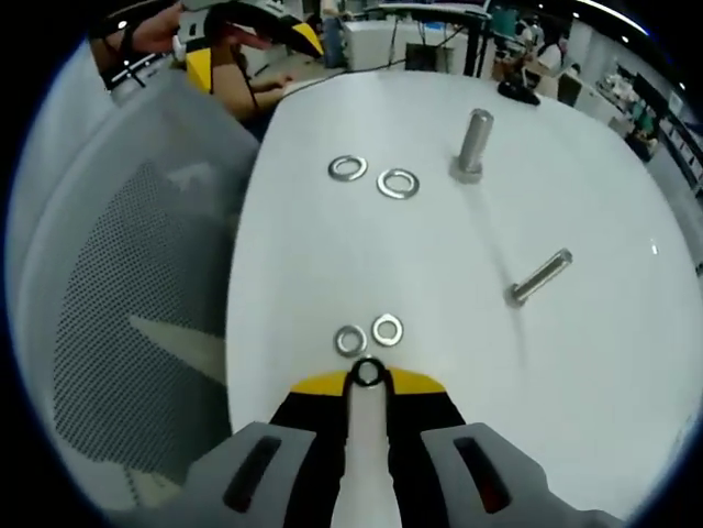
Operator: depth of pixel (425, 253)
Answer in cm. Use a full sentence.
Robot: From the viewpoint of this photo, pixel (425, 253) is 15.6 centimeters away.
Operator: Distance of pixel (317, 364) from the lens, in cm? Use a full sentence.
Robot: Pixel (317, 364) lies at roughly 12.9 centimeters from the camera.
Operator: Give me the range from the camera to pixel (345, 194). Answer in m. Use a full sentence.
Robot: In camera coordinates, pixel (345, 194) has a depth of 0.187 meters.
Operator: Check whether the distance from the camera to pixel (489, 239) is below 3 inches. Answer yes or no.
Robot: no
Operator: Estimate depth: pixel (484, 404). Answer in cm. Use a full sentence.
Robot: In this image, the depth of pixel (484, 404) is roughly 10.8 centimeters.
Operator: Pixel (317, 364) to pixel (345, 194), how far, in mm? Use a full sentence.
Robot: The actual distance between pixel (317, 364) and pixel (345, 194) is close to 133 millimeters.
